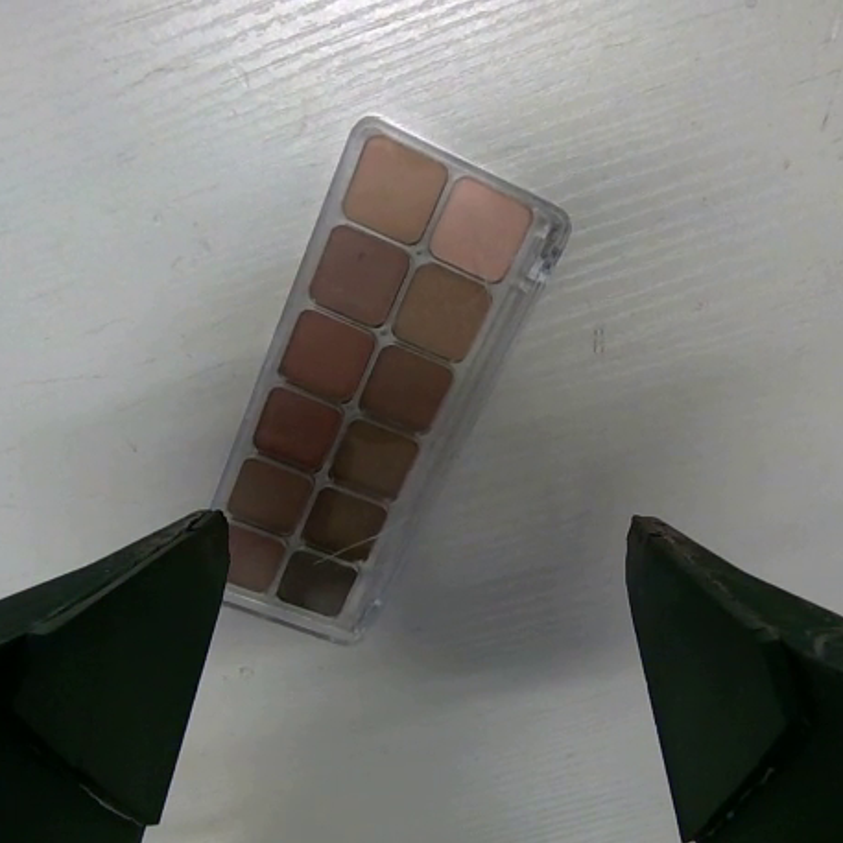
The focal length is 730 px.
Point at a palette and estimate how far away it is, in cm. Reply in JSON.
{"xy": [432, 255], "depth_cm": 16.6}
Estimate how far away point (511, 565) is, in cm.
20.6
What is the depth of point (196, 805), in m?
0.243
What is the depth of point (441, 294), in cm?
17.0
